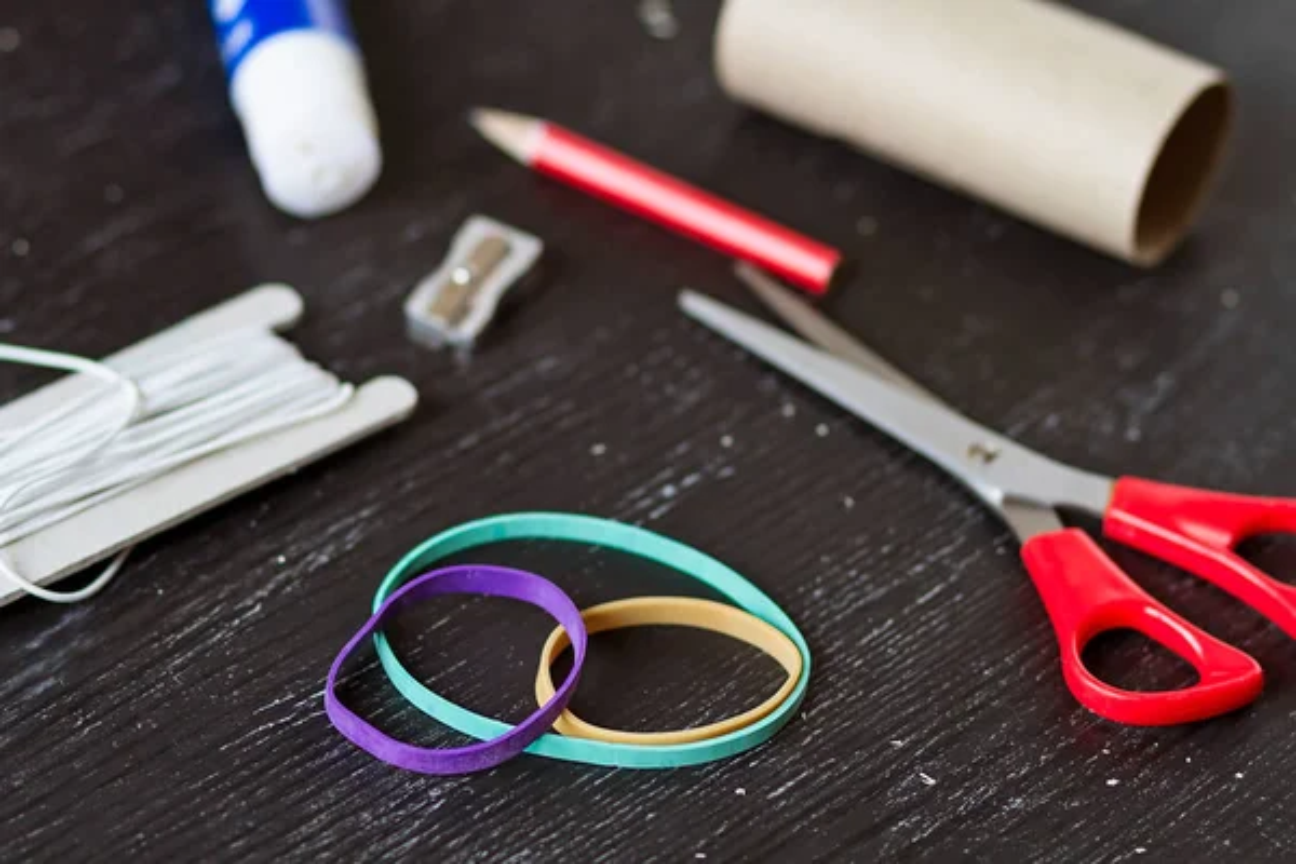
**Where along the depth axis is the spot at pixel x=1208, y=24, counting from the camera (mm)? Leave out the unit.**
467

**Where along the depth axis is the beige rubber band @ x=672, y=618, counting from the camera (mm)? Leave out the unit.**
367

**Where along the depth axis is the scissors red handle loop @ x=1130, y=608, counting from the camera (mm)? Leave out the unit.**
361

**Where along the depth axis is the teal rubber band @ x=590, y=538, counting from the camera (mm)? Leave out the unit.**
378

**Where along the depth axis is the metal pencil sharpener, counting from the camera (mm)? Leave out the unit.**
408

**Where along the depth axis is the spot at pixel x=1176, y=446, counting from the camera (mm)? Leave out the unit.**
396

